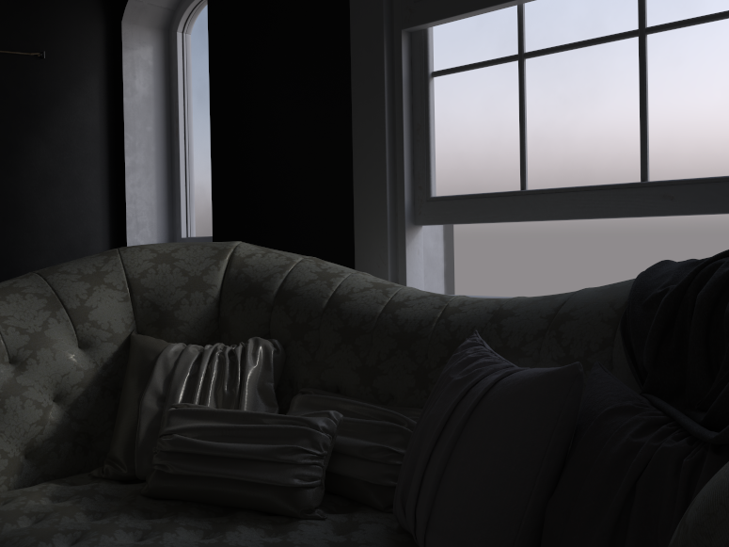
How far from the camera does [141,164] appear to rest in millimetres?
4754

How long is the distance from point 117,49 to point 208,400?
9.70 ft

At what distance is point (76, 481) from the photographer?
2.45 meters

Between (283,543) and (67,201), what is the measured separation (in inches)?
126

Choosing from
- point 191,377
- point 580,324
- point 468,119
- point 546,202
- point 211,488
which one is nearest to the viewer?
point 580,324

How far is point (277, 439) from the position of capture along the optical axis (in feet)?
6.96

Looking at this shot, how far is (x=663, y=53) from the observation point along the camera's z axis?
244cm

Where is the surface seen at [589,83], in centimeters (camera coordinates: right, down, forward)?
(71, -60, 262)

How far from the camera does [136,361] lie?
258 centimetres

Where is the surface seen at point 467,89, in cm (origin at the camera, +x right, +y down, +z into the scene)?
(36, -65, 295)

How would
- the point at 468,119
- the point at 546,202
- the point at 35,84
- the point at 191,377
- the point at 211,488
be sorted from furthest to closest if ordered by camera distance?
1. the point at 35,84
2. the point at 468,119
3. the point at 546,202
4. the point at 191,377
5. the point at 211,488

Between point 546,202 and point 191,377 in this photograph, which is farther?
point 546,202

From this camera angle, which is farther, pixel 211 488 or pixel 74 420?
pixel 74 420

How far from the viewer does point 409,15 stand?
302 cm

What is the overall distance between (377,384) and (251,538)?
0.60 metres

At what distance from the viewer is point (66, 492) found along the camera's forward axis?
7.57 ft

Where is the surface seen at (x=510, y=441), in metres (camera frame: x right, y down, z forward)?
(0.28, 0.32, 1.62)

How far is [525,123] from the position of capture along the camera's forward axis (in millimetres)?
2782

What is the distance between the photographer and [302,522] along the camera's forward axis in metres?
2.00

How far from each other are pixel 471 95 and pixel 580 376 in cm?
158

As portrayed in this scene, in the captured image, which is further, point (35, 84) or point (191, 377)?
point (35, 84)

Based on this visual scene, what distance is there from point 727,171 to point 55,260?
3457 millimetres

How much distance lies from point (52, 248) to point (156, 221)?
61cm
